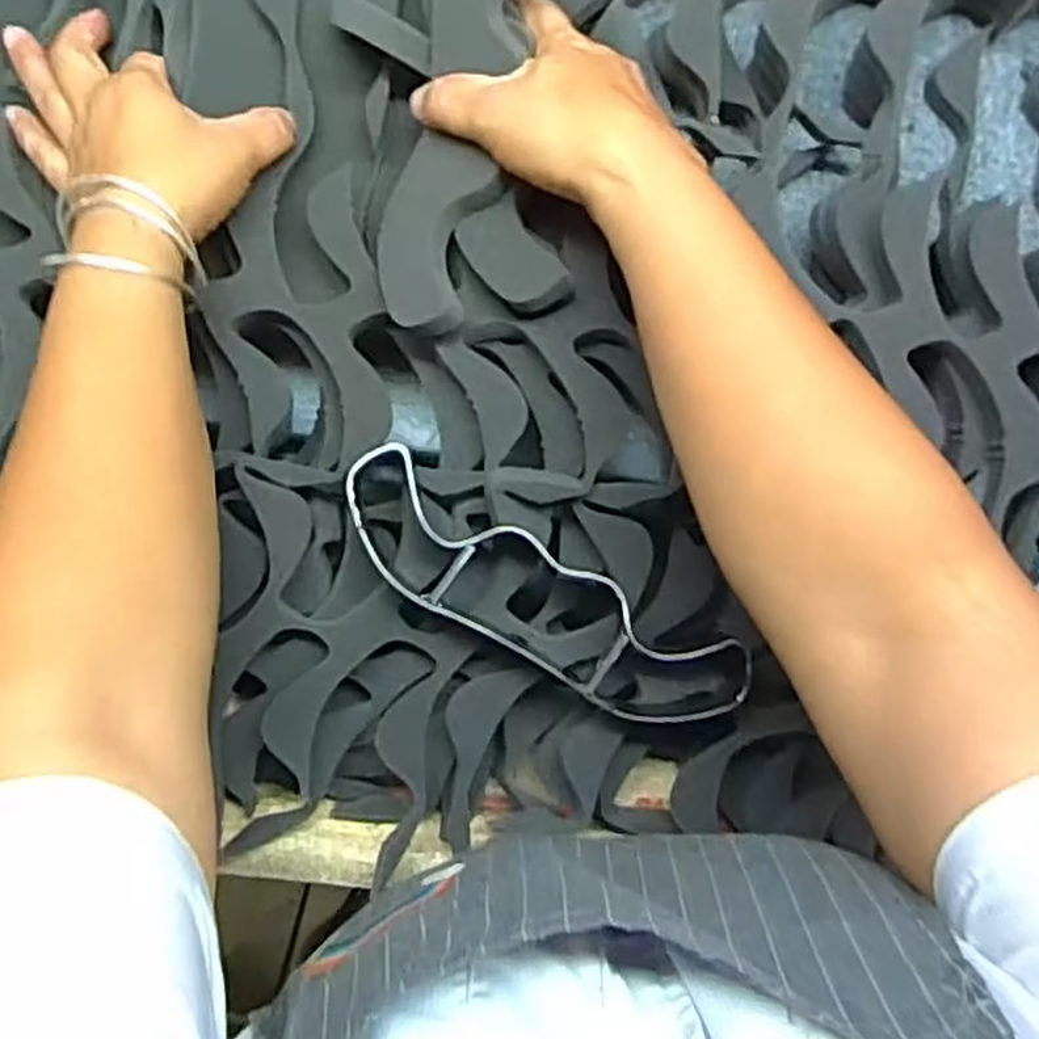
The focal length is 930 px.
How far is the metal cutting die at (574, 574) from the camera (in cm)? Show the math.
Endpoints: (345, 483), (732, 712)
Real span ≈ 21.3 cm
Span in the image = sqrt((732 - 345)^2 + (712 - 483)^2) = 450 px
Distance from the camera = focal length * real span / span in the image = 930 * 21.3 / 450 = 44.0 cm
